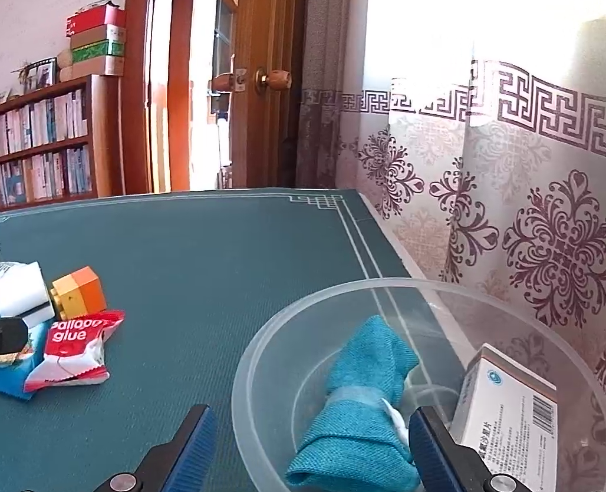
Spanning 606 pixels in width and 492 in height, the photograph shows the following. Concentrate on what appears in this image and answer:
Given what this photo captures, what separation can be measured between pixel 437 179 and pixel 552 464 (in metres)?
0.373

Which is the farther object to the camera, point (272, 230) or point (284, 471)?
point (272, 230)

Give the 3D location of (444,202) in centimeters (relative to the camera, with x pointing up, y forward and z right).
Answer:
(6.1, 44.9, 18.2)

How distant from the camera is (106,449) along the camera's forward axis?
0.506 feet

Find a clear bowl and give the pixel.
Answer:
(263, 363)

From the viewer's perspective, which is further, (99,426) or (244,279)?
(244,279)

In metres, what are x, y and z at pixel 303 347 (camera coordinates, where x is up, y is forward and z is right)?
(-0.064, 0.223, 0.000)

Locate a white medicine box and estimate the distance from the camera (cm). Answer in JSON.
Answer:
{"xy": [511, 422], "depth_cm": 14.7}

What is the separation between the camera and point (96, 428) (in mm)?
167

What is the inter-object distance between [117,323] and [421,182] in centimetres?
38.5

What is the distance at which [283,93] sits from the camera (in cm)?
99.0

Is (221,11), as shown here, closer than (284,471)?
No

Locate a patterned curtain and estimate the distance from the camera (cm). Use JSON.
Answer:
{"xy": [605, 246], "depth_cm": 20.9}

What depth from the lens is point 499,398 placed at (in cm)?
16.1

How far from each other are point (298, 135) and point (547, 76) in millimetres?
954

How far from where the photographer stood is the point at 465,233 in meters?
0.276

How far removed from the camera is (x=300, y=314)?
0.756ft

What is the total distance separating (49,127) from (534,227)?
5.748ft

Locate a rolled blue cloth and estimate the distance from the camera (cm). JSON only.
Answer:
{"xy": [358, 416], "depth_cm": 14.0}

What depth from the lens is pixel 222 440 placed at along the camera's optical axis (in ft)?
0.556

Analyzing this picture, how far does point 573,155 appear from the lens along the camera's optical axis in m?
0.234
